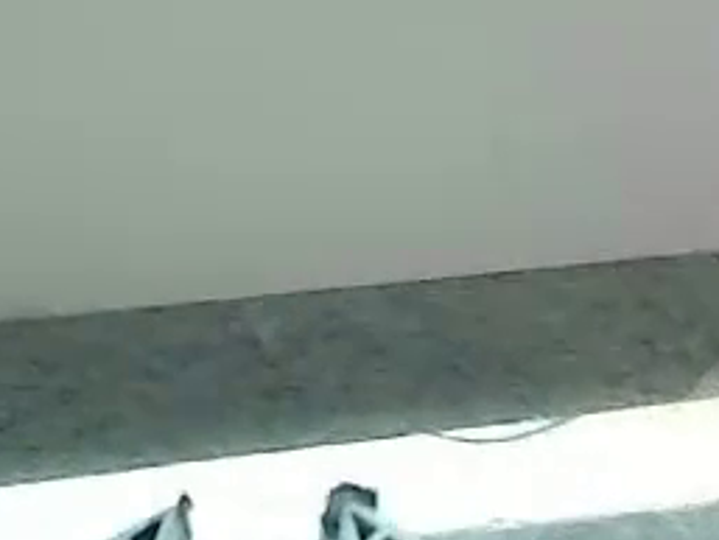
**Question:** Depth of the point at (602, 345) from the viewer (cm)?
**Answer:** 49.8 centimetres

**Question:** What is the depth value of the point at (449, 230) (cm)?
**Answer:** 53.2 centimetres

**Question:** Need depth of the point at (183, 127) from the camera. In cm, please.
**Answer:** 47.7 centimetres

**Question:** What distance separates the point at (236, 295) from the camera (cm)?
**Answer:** 51.6 centimetres

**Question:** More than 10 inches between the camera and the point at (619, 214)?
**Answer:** Yes

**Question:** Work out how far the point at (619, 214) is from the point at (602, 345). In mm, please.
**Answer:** 78 millimetres

